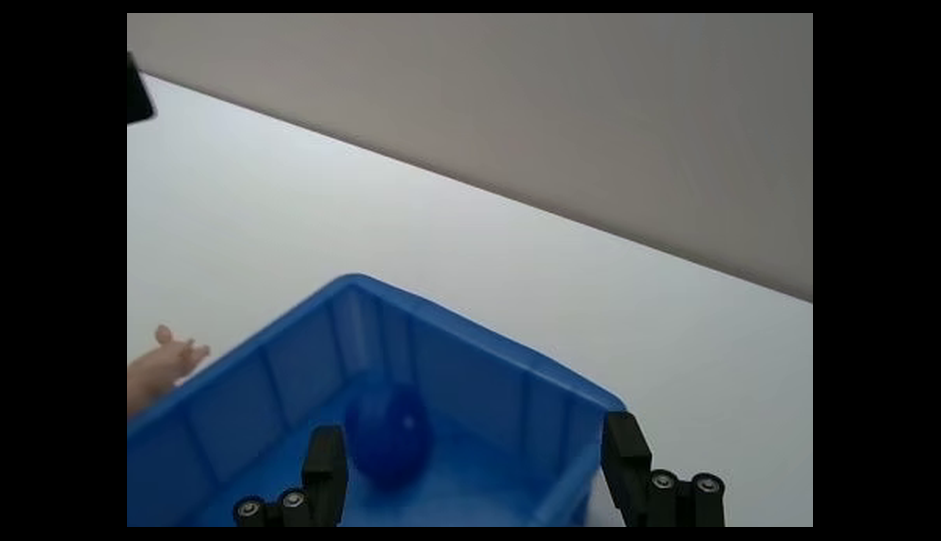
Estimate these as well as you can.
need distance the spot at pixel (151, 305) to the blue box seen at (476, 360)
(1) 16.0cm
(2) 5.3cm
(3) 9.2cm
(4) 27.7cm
4
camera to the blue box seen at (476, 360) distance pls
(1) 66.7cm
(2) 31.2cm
2
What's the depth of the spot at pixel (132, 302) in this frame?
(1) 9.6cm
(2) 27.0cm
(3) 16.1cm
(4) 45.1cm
4
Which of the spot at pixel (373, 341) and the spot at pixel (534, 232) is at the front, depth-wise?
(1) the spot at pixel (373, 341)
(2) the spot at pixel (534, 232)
1
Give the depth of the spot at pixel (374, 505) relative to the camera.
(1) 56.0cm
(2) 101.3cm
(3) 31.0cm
3
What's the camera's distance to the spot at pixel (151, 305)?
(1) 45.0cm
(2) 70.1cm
1
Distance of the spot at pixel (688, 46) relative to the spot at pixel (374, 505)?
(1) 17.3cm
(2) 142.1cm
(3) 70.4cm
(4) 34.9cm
4
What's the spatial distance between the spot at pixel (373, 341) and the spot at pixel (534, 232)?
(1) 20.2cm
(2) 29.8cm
1
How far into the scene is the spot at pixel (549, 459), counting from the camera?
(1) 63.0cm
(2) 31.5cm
2
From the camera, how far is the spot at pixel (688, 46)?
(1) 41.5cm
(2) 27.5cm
1
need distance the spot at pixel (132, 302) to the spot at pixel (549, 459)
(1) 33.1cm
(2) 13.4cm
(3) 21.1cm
1
